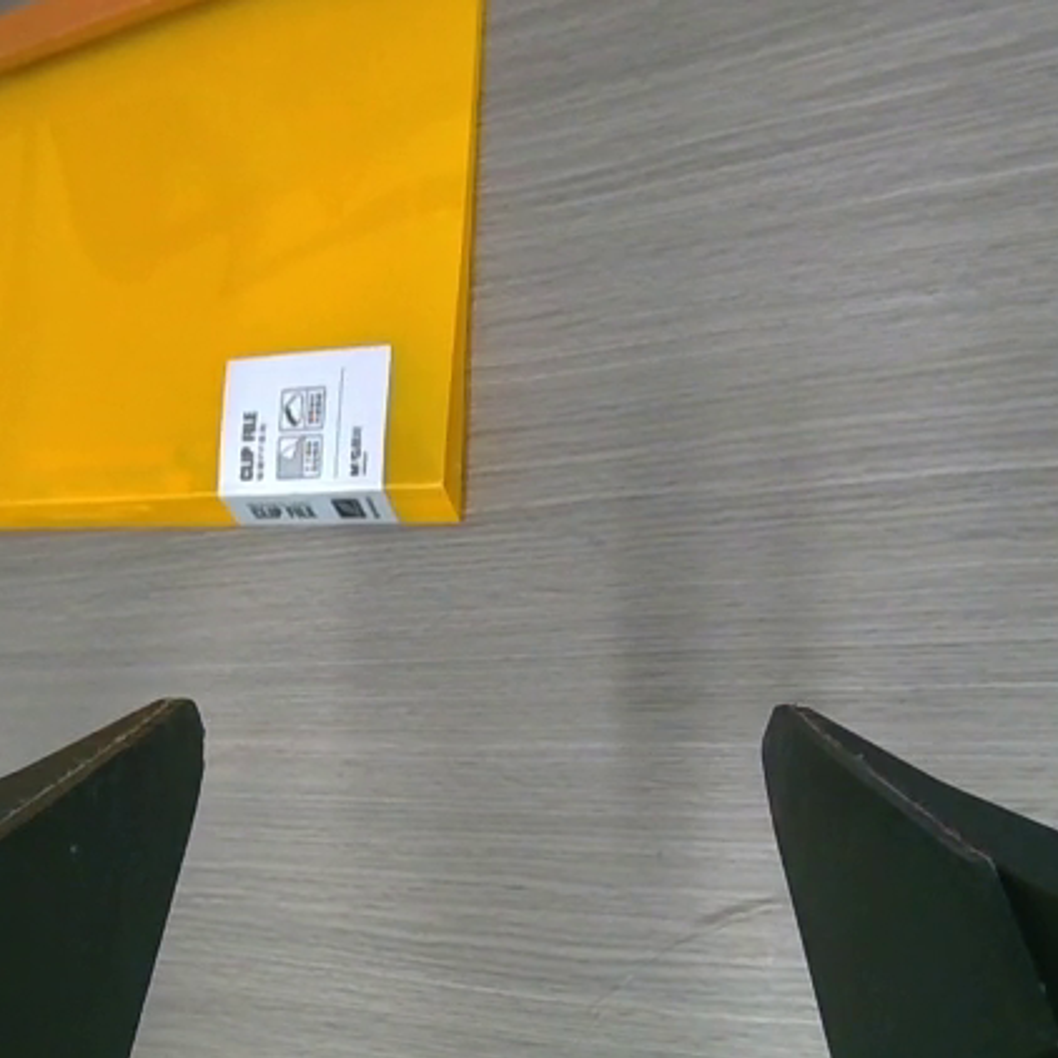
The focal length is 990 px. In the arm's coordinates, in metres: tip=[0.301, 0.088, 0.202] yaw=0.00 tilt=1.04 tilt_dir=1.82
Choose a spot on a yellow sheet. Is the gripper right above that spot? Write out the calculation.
Yellow sheet: pixel (209, 189)
Where the gripper would land: (706, 715)
Error right in the image ≈ -0.190 m
Error up in the image ≈ 0.209 m
Image right, in the arm's axes = (cos(yaw), sin(yaw)) = (cos(0.00), sin(0.00)) = (1.000, 0.000)
Image up, in the arm's axes = (-sin(yaw), cos(yaw)) = (0.000, 1.000)
Move = error right × image right + error up × image up = -0.190 × (1.000, 0.000) + 0.209 × (0.000, 1.000) = (-0.190, 0.209) m
New position = tip + move = (0.301, 0.088) + (-0.190, 0.209) = (0.111, 0.297) m
Distance to move = √((-0.190)² + 0.209²) = 0.282 m
Lined up (within 0.02 m)? 0.282 ≥ 0.02, so no
